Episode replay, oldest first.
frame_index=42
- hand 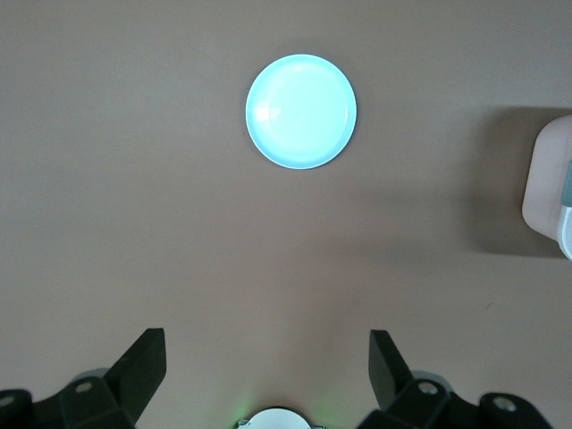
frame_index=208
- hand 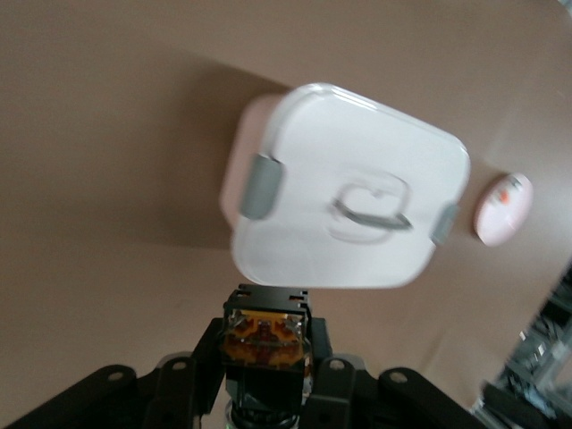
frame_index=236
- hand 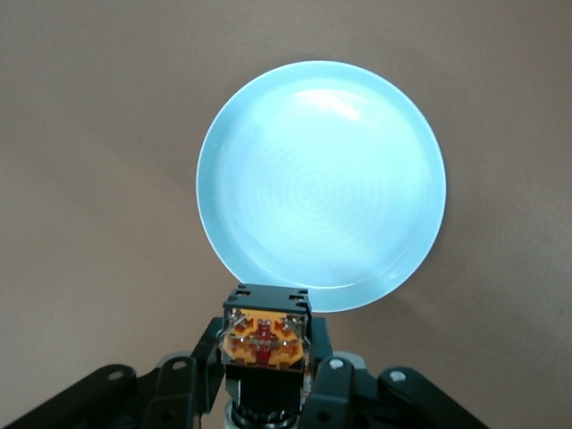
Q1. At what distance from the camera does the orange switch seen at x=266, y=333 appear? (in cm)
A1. approximately 13.5 cm

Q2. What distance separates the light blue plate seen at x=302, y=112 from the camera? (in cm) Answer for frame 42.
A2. approximately 58.9 cm

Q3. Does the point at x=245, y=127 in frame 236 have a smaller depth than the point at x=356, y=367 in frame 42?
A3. yep

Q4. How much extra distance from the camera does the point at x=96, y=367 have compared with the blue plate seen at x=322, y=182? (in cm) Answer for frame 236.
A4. approximately 10.7 cm

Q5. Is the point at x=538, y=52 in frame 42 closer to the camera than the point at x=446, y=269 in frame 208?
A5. yep

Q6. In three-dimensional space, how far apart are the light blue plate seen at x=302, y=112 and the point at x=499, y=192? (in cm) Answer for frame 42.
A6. approximately 37.6 cm

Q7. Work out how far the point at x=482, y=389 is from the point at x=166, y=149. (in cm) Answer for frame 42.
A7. approximately 77.3 cm

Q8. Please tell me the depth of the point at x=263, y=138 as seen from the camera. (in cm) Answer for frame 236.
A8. approximately 26.6 cm

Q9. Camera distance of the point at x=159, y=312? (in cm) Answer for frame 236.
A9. approximately 33.4 cm

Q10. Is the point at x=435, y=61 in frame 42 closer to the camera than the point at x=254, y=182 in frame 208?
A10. nope

